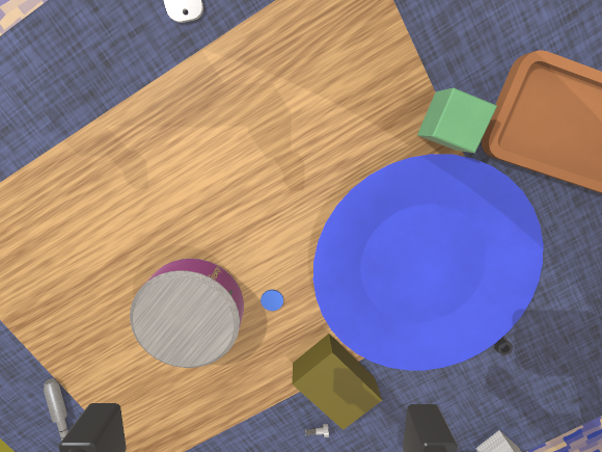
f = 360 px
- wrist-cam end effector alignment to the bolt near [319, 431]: right: 1 inch and down: 7 inches
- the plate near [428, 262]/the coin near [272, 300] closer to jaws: the coin
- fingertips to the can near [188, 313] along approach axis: 6 inches
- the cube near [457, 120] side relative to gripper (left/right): right
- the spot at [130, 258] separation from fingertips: 9 inches
